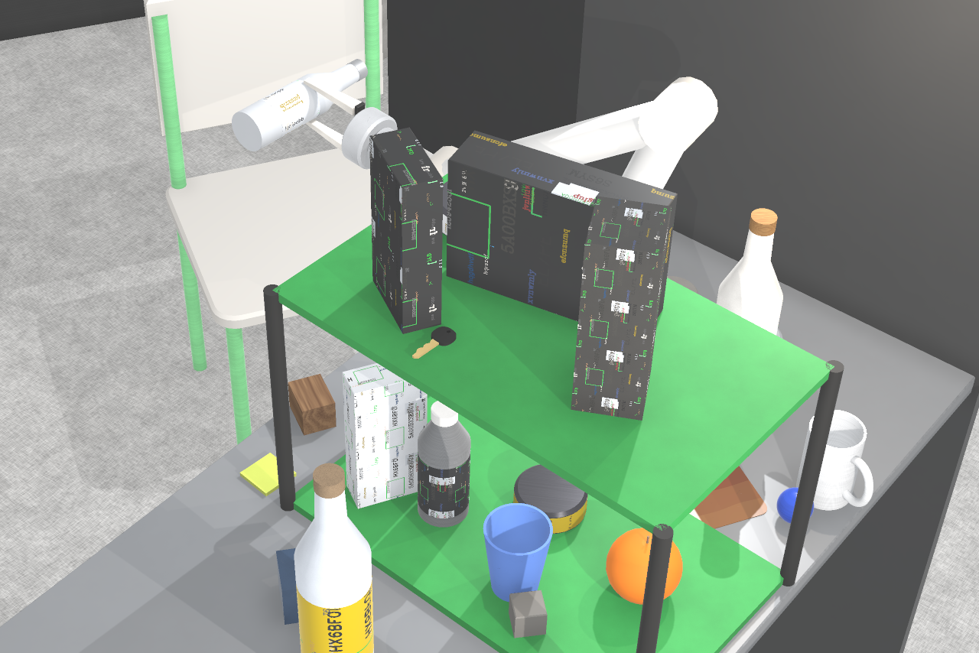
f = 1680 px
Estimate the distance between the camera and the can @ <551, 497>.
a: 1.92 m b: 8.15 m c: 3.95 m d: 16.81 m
a

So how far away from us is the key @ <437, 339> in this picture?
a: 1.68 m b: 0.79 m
a

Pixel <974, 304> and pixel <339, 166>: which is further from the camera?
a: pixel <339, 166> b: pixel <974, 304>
a

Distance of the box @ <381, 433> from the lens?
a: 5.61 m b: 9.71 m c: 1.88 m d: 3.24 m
c

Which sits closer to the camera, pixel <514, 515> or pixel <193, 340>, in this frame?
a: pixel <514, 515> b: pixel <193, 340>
a

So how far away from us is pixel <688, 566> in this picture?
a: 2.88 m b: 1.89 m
b

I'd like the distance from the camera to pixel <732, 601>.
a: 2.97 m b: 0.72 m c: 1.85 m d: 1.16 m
c

